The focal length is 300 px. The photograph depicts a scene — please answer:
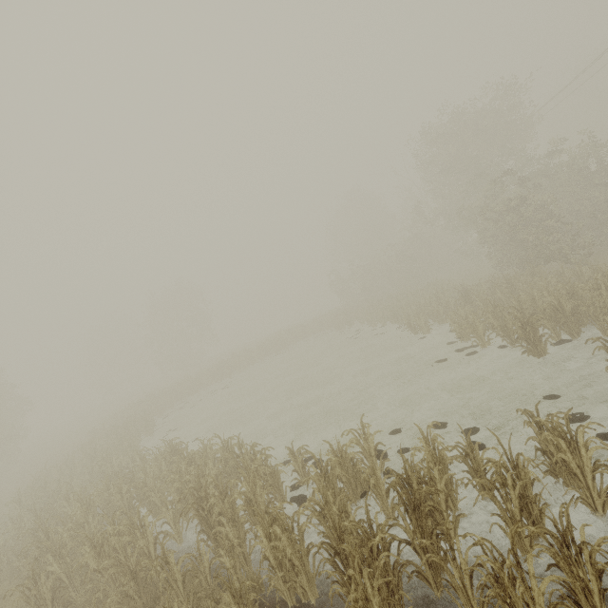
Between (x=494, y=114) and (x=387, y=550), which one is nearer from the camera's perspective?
(x=387, y=550)

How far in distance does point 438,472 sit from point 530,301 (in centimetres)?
937

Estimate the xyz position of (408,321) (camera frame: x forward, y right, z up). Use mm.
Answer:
(19016, 6507, -1099)

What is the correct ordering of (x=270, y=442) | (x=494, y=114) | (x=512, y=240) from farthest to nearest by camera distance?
(x=494, y=114), (x=512, y=240), (x=270, y=442)

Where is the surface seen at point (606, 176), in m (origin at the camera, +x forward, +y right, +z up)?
(17.89, 17.81, 7.52)

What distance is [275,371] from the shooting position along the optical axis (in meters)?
26.5

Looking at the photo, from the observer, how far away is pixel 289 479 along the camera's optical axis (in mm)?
10102

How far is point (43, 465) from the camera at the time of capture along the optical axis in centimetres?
2562

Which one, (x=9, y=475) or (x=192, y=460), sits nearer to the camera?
(x=192, y=460)

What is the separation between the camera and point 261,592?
6.13 metres

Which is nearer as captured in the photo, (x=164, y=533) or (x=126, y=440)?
(x=164, y=533)

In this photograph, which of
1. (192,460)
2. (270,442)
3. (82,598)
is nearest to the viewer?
(82,598)

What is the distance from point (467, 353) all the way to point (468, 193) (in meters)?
17.2

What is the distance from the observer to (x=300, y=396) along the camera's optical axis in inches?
710

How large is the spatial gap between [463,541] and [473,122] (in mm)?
27806

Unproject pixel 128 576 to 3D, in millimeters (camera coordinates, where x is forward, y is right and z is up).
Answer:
(6590, -3799, -5900)

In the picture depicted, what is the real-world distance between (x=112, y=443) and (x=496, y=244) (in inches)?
1058

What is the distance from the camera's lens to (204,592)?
597 centimetres
